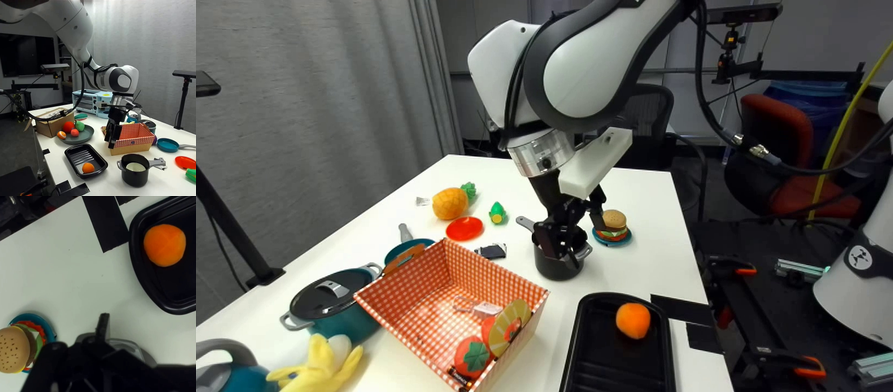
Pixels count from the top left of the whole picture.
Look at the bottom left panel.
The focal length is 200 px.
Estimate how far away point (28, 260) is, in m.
0.349
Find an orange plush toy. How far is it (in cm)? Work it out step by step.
Position in the image: (164, 245)
Edges: (164, 224), (164, 267)
Span in the image = 267 - 224 = 43 px
Real span ≈ 5.5 cm
Distance from the camera = focal length · real span / span in the image = 200 · 5.5 / 43 = 25.6 cm
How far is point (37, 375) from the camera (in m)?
0.087
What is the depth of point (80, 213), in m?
0.327
